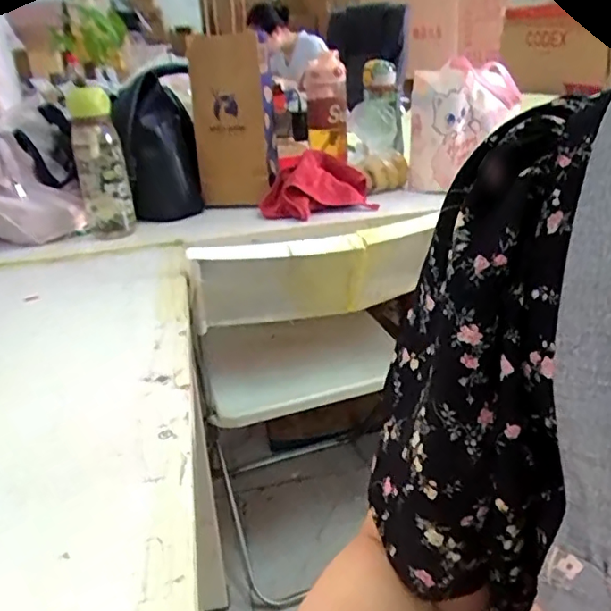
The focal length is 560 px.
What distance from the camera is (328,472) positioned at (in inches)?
57.19

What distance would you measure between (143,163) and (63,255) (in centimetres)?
19.6

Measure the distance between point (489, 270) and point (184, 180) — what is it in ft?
2.83

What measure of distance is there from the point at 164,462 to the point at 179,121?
0.74 meters

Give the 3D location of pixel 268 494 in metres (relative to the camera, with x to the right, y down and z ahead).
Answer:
(-0.092, 0.470, 1.398)

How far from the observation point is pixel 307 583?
119.0 cm

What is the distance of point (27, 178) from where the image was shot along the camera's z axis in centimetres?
91.7

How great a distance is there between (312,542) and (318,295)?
69.4 centimetres

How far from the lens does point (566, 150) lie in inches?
9.14

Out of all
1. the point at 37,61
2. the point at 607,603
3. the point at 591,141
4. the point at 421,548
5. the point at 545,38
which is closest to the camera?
the point at 607,603

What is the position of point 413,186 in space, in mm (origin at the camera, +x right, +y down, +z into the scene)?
(203, -225, 1061)

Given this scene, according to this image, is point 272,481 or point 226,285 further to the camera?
point 272,481

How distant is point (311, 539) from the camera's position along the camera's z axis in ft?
4.16

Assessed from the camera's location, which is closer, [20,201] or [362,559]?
[362,559]

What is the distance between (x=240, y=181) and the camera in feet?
3.16

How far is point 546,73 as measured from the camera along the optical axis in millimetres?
1418

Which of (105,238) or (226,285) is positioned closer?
(226,285)

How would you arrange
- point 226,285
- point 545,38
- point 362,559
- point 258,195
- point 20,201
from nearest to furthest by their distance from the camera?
1. point 362,559
2. point 226,285
3. point 20,201
4. point 258,195
5. point 545,38

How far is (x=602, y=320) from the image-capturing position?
201 millimetres

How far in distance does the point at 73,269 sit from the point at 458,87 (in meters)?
0.69

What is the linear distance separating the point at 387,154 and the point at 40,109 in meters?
0.61

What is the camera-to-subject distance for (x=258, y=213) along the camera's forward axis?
956mm

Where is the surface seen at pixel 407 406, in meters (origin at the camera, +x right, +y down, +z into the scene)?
(0.055, 0.054, 0.300)
